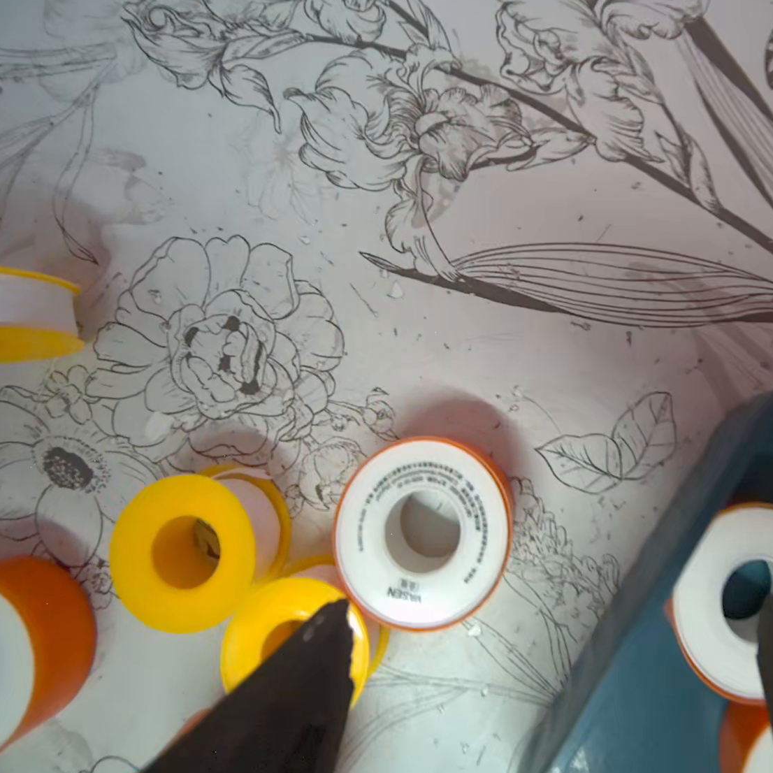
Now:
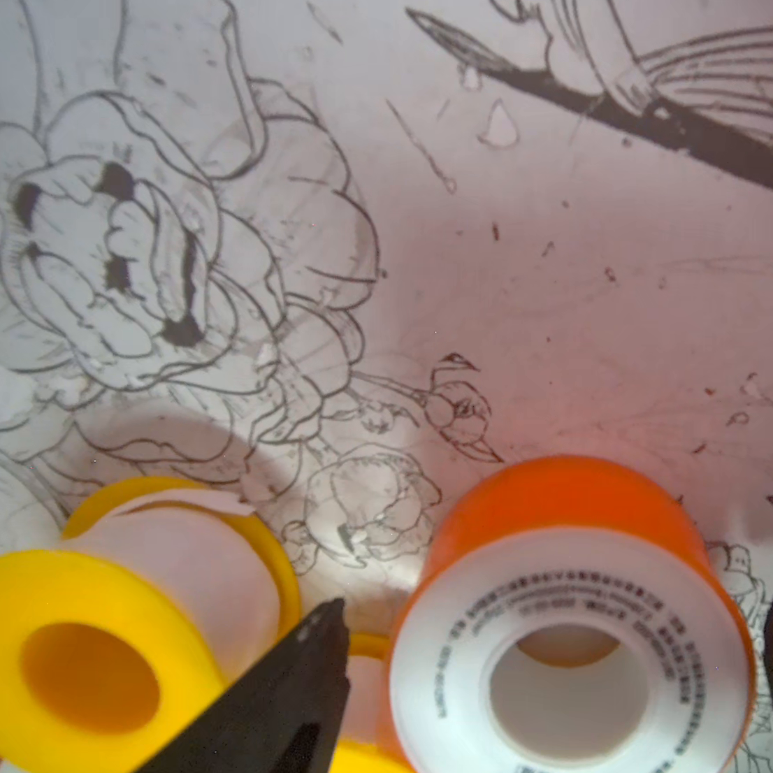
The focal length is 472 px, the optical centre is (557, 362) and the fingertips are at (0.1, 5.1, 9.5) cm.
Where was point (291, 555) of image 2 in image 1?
[289, 505]
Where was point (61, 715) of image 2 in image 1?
[165, 581]
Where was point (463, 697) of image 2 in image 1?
[372, 539]
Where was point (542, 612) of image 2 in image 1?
[408, 485]
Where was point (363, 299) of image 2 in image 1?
[335, 365]
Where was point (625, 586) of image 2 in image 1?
[444, 468]
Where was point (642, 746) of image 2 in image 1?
[460, 559]
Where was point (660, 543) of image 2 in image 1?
[461, 449]
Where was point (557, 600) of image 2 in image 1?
[414, 478]
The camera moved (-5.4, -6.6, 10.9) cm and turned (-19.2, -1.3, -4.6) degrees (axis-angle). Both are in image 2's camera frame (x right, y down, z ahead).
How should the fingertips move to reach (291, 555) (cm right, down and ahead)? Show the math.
Same point in image 1: (289, 505)
Lens distortion: small
Corrected for the turn = (289, 505) rotated by (19.2, 1.3, 4.6) degrees = (308, 322)
Shift in y = 322 − 555 = -233 px
Pixels from centre = 322 − 362 = -40 px
Depth = (focal length × move down − pixels from centre × move ahead) / shift = (472 × (-6.6) − (-40) × 10.9) / (-233) = (-3115.2 − (-436)) / (-233) = -2679.2 / (-233) = 11.5 cm
Right of the camera ≈ -6.5 cm
Down from the camera ≈ 4.4 cm
Offset = (right, down, depth) − fingertips = (-6.5, 4.4, 11.5) − (0.1, 5.1, 9.5) = (-6.6, -0.7, 2.0) cm
Would closing now pinch that exact spot? no
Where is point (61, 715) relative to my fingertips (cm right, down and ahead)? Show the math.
Same point in image 1: (165, 581)
Lens distortion: small
Corrected for the turn = (165, 581) rotated by (19.2, 1.3, 4.6) degrees = (204, 379)
Shift in y = 379 − 715 = -336 px
Pixels from centre = 379 − 362 = 17 px
Depth = (focal length × move down − pixels from centre × move ahead) / shift = (472 × (-6.6) − 17 × 10.9) / (-336) = (-3115.2 − 185.3) / (-336) = -3300.5 / (-336) = 9.8 cm
Right of the camera ≈ -10.4 cm
Down from the camera ≈ 6.9 cm
Offset = (right, down, depth) − fingertips = (-10.4, 6.9, 9.8) − (0.1, 5.1, 9.5) = (-10.5, 1.8, 0.3) cm
Would closing now pinch that exact spot? no
